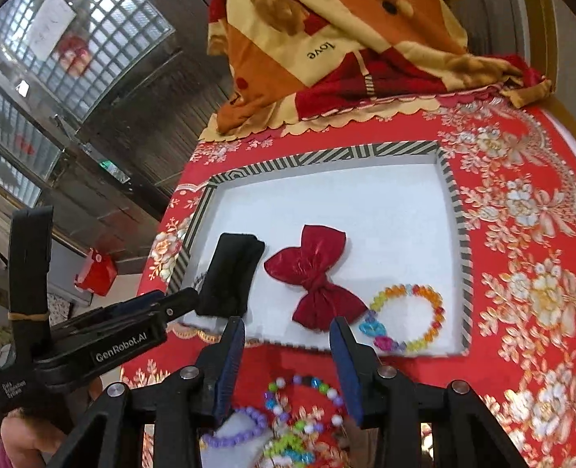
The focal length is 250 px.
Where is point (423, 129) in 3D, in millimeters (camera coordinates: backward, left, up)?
(-310, -196, 157)

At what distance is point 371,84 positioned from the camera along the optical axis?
0.366 meters

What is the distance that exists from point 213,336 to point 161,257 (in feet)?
0.620

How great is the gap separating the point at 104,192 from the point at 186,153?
21.82 inches

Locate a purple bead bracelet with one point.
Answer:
(239, 424)

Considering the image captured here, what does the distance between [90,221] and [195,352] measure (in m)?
1.783

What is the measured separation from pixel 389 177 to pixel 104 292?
2.594 meters

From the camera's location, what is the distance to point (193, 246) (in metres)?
0.338

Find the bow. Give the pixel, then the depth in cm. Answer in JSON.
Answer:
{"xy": [314, 280], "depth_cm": 23.6}

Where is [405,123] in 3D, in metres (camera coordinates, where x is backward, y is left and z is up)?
(-0.329, -0.178, 0.172)

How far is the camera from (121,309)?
178mm

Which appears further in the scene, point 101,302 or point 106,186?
point 101,302

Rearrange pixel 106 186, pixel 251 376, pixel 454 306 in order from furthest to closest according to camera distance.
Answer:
pixel 106 186, pixel 251 376, pixel 454 306

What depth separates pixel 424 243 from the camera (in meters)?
0.227

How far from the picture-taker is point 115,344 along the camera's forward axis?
0.099 m

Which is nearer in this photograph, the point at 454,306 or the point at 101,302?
the point at 454,306

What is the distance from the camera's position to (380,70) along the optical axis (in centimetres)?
38.7

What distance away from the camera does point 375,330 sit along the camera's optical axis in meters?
0.199

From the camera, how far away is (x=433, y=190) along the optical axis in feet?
0.825
